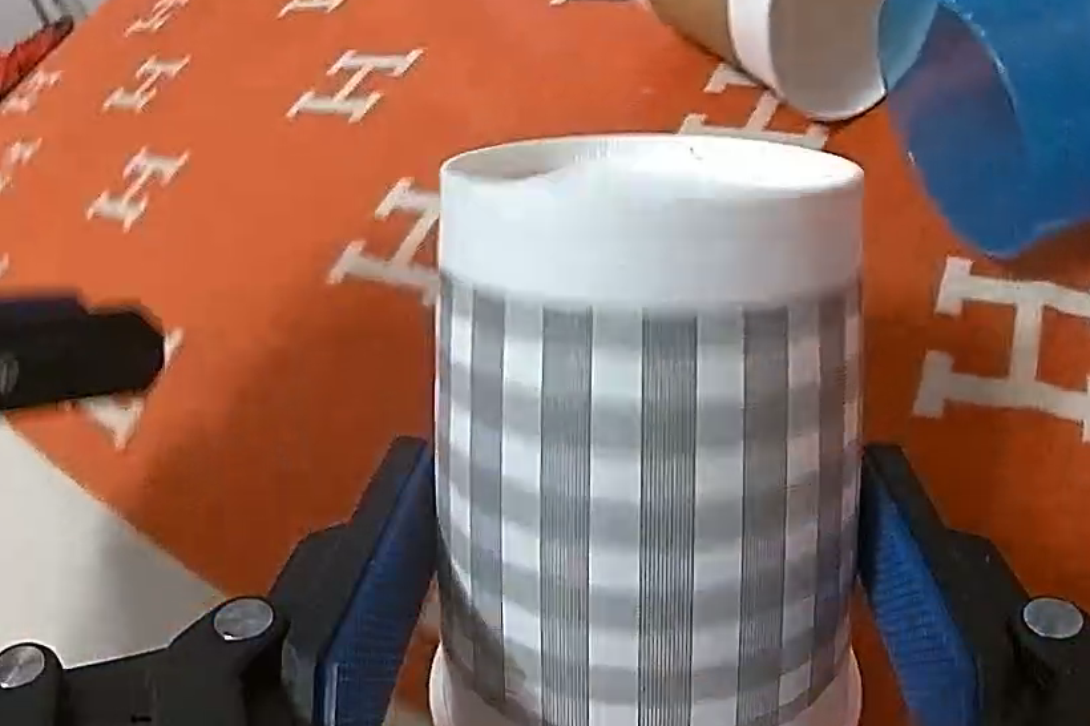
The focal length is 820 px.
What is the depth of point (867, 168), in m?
0.220
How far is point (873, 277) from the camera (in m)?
0.196
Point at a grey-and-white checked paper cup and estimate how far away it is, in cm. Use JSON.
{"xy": [646, 492], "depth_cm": 8.3}
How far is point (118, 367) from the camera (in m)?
0.138
